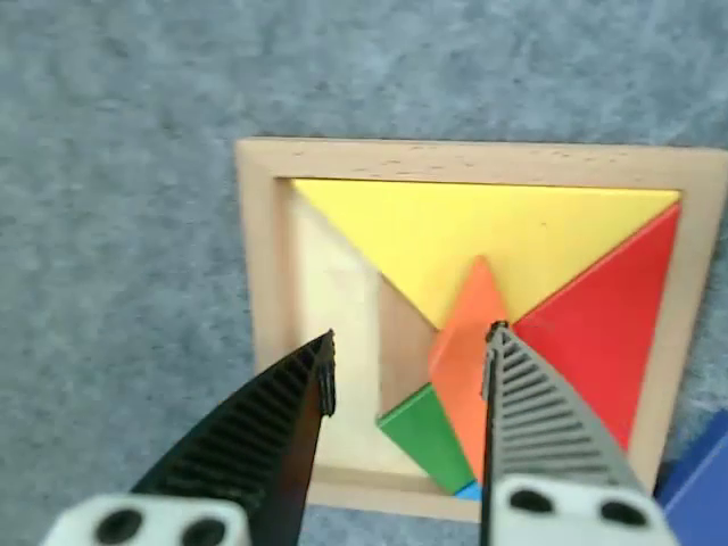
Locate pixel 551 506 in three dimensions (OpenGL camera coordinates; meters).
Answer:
(0.027, -0.033, -0.074)

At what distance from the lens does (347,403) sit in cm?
16.7

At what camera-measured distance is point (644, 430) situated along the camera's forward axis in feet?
0.484

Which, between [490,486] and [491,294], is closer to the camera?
[490,486]

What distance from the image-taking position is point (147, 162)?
0.485 feet

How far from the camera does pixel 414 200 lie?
0.433ft

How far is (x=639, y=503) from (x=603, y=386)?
0.250ft

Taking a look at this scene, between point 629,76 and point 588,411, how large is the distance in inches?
3.16

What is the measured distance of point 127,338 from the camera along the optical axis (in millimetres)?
172

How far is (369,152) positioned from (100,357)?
11.9cm

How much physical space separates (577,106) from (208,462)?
114mm

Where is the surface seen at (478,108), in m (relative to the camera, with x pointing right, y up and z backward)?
(0.029, 0.042, -0.130)

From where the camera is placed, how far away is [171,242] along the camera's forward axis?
15.7cm

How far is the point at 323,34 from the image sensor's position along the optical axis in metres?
0.128

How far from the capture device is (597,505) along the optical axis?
0.073m

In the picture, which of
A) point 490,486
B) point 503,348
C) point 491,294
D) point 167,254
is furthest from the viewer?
point 167,254

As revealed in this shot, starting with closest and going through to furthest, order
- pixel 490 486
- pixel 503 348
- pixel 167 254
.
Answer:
pixel 490 486, pixel 503 348, pixel 167 254

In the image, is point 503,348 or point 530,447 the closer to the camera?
point 530,447

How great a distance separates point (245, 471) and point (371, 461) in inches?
3.77

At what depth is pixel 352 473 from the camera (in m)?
0.175

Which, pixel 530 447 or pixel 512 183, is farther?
pixel 512 183

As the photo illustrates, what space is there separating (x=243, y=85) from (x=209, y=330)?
0.251 ft

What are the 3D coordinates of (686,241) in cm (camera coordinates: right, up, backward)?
(7.9, 0.8, -12.6)
